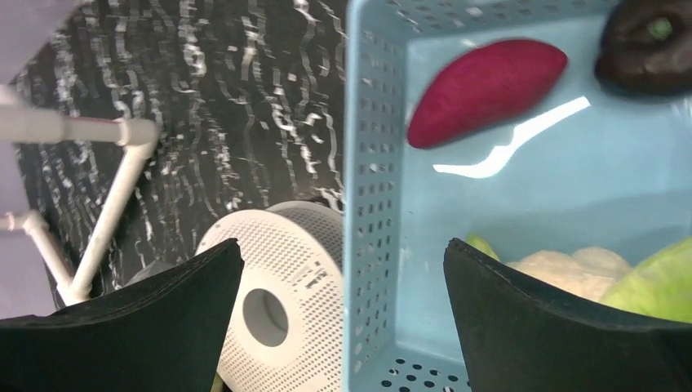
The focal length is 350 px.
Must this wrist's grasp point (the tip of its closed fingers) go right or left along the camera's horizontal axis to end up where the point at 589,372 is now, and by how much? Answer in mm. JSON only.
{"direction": "right", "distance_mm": 43}

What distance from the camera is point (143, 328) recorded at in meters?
0.076

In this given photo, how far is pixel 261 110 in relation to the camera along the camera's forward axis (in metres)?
0.375

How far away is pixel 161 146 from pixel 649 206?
19.93 inches

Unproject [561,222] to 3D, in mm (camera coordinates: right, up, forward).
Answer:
(152, -16, 249)

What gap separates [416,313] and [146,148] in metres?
0.390

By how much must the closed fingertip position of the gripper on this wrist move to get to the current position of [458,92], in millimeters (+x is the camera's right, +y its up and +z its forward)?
(75, 89, 81)

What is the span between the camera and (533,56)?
0.207 metres

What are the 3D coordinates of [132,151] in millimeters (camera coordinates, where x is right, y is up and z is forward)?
(-277, 62, 453)

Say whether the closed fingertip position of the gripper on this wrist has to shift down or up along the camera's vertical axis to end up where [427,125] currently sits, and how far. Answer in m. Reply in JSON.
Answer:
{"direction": "up", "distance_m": 0.072}

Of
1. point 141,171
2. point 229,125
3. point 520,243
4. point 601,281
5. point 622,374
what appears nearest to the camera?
point 622,374

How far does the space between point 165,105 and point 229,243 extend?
397mm

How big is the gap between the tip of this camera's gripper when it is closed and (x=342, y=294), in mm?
133

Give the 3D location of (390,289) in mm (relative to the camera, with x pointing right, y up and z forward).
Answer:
(36, -75, 297)

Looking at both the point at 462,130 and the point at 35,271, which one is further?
the point at 35,271

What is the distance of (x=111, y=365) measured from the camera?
0.066 metres

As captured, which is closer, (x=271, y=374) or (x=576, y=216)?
(x=576, y=216)

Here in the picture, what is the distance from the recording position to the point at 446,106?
238 millimetres

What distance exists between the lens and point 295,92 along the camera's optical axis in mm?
351

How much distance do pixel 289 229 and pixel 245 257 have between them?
0.060 metres

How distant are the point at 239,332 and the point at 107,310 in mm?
289

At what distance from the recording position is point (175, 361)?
90 millimetres

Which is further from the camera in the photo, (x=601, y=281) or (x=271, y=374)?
(x=271, y=374)

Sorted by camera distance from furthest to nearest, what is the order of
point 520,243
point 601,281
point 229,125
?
point 229,125, point 520,243, point 601,281

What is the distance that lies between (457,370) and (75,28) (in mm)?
689

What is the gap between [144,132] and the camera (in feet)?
1.435

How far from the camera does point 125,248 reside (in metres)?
0.542
